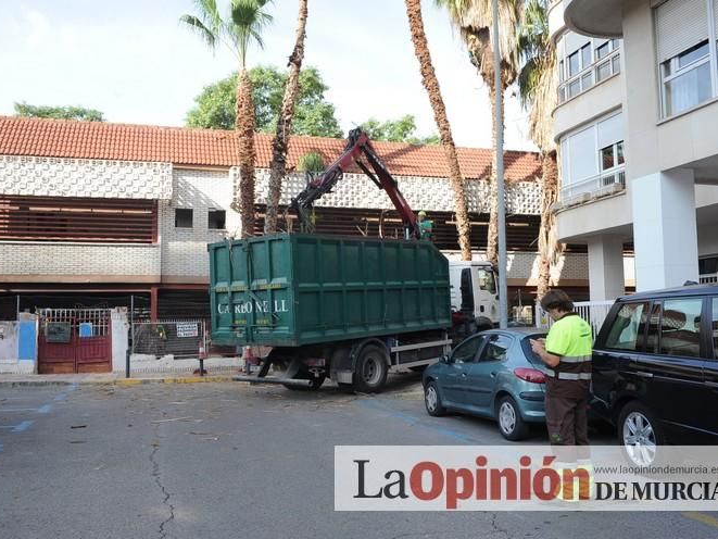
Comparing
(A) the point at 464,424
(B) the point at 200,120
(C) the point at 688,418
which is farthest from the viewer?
(B) the point at 200,120

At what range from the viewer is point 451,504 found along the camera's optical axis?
571cm

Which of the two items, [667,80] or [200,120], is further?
[200,120]

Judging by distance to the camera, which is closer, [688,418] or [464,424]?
[688,418]

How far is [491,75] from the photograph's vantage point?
21.6m

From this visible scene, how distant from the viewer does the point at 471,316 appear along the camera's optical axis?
54.5 feet

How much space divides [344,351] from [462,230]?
969 cm

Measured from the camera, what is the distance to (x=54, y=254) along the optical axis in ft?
67.0

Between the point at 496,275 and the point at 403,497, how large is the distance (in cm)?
1193

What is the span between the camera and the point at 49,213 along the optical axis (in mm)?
21797

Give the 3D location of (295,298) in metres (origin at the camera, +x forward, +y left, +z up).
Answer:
(12.20, 1.13, -0.52)

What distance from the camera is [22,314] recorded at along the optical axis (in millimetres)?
19361

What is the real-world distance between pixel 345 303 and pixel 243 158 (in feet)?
24.6

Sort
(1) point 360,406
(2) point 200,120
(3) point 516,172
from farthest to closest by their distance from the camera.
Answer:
(2) point 200,120
(3) point 516,172
(1) point 360,406

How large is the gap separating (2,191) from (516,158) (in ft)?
62.4

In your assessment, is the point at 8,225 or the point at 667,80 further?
the point at 8,225

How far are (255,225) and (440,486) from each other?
58.8 ft

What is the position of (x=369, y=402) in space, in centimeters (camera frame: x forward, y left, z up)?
(1220, -20, -239)

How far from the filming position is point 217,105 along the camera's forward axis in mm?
37807

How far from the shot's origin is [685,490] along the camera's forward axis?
585cm

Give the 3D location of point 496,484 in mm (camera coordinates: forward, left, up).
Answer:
(6307, -1281, -1992)

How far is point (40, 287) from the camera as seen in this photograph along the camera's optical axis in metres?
21.0

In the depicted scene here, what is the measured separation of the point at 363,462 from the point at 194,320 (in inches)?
566
